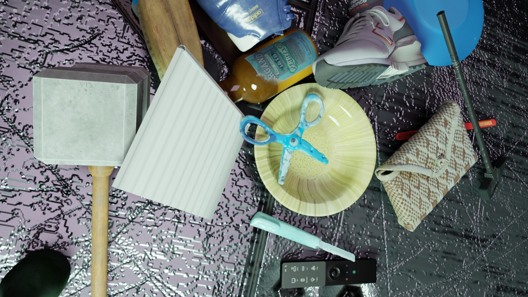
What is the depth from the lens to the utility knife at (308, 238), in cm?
59.1
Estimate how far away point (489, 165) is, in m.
0.65
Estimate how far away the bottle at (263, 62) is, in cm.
56.8
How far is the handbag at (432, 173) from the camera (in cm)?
65.1
